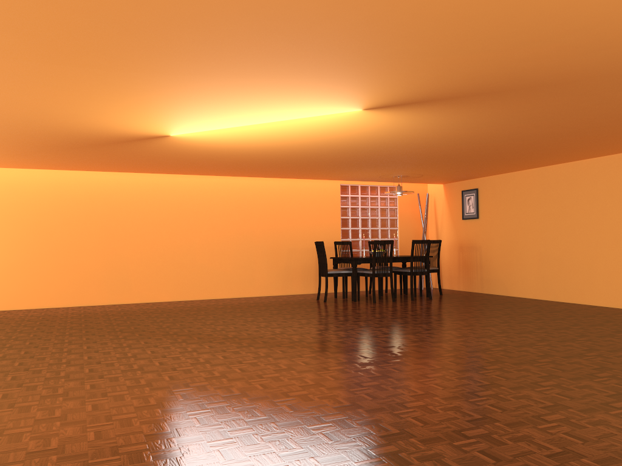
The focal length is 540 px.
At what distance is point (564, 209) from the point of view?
6628 millimetres

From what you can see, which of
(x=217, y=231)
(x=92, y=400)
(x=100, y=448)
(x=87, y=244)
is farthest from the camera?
(x=217, y=231)

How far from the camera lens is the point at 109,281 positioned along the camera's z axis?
715 centimetres

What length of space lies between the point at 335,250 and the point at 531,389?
5255 mm

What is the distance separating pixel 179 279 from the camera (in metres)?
7.51

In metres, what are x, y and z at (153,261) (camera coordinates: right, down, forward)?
(-2.16, 0.39, 7.38)

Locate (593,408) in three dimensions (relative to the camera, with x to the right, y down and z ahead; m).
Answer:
(1.27, 0.79, 2.42)

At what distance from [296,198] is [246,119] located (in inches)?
164

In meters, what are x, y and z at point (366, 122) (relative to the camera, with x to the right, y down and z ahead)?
(0.44, -0.87, 4.25)

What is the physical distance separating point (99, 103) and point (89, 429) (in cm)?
218

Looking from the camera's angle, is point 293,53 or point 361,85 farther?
point 361,85

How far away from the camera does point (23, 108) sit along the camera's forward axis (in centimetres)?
366

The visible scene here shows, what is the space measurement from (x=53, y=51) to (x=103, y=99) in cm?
87

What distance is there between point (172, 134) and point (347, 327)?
229cm

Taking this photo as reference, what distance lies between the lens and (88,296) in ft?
23.1

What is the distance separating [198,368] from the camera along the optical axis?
10.9 ft

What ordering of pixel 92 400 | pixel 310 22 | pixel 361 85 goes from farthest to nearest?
pixel 361 85 > pixel 92 400 > pixel 310 22

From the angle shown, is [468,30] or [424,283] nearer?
[468,30]

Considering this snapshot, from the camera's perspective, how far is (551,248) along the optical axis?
6.82 meters

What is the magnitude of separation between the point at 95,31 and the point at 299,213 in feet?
19.6

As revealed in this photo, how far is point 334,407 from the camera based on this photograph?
8.20 ft

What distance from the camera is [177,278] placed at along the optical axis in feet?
24.6

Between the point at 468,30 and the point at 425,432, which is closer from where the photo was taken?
the point at 425,432
